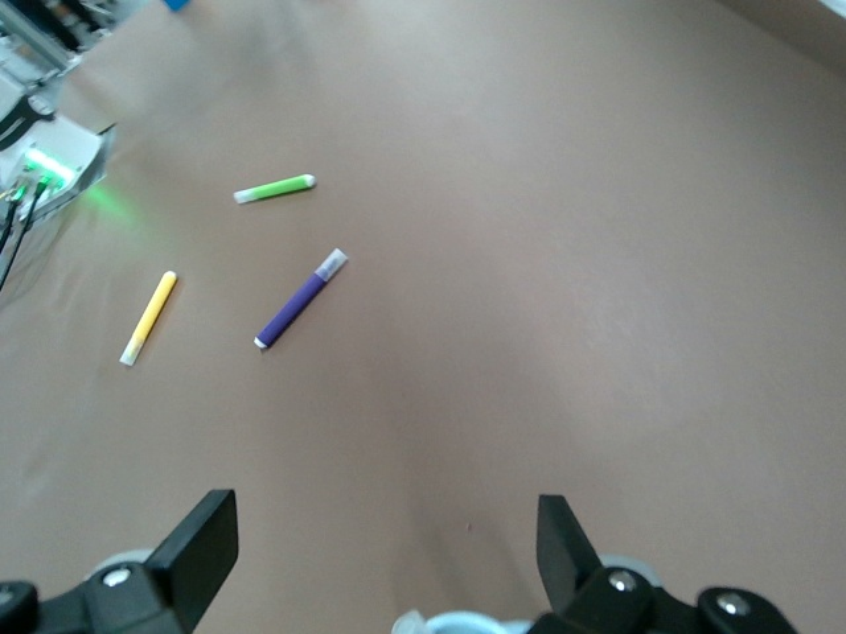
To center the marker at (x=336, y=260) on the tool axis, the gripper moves 8.0cm left and 7.7cm up.
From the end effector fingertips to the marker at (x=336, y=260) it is 40.4cm.
